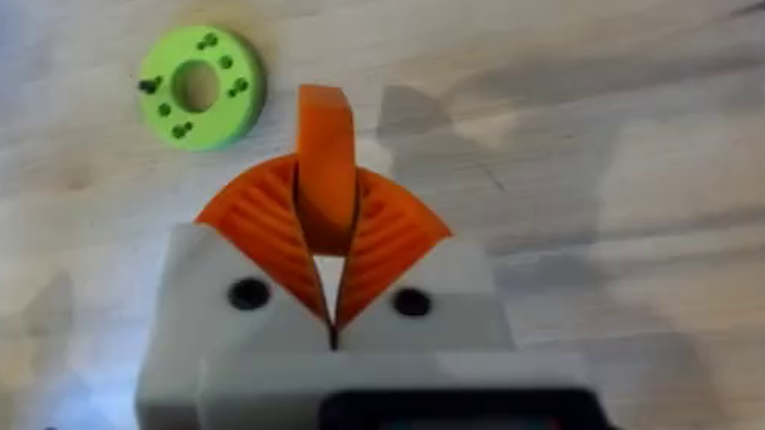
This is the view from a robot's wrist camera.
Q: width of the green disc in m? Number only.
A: 0.09
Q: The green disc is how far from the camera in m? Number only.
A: 0.39
